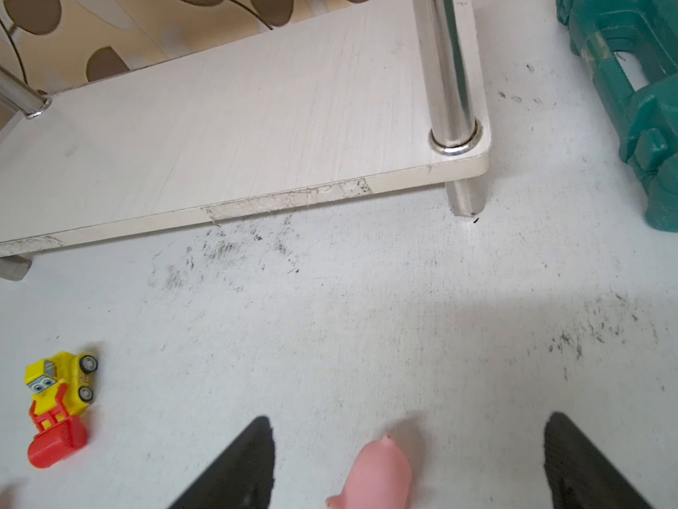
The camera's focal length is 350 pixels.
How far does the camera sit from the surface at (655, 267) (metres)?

Approximately 0.176 metres.

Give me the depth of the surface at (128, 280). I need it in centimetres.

Somewhere near 37.1 centimetres.

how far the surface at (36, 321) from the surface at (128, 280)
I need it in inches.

Straight line: 3.9 inches.

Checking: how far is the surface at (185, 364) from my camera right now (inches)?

Approximately 11.5 inches.

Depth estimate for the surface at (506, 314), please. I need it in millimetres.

Around 203 millimetres.

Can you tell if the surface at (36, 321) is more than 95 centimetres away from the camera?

No.

